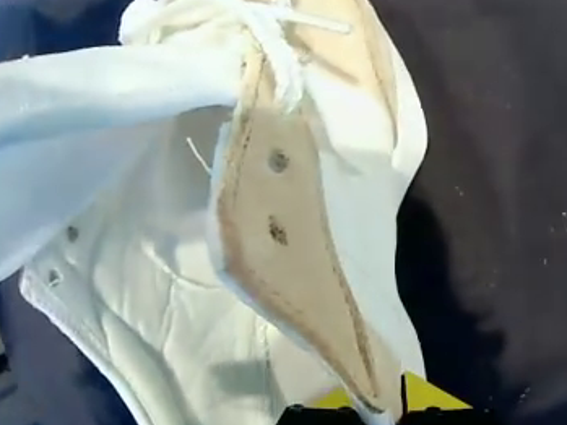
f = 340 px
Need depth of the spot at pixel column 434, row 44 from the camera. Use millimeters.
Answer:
About 176 mm
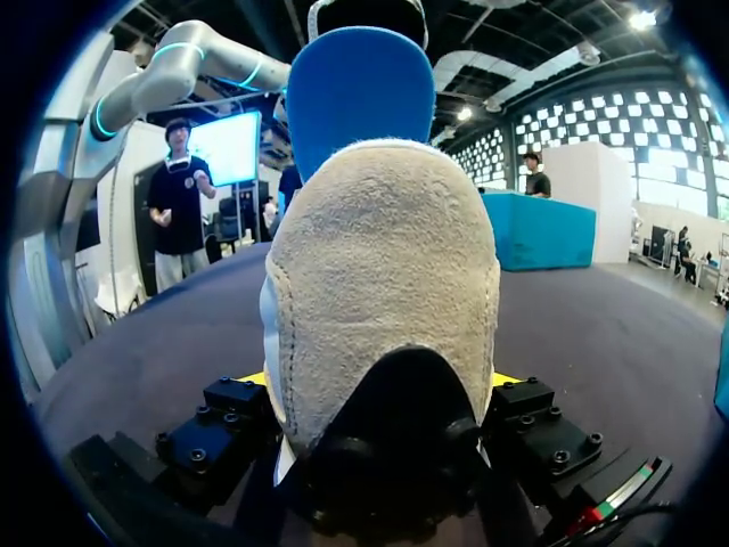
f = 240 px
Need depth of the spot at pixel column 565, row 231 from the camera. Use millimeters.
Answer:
About 380 mm
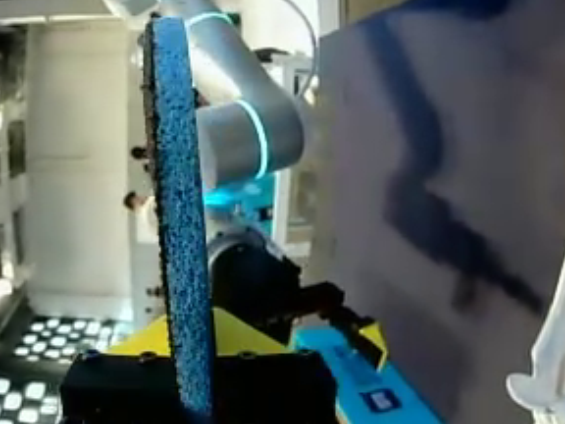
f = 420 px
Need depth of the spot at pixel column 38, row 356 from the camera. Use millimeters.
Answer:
About 6223 mm
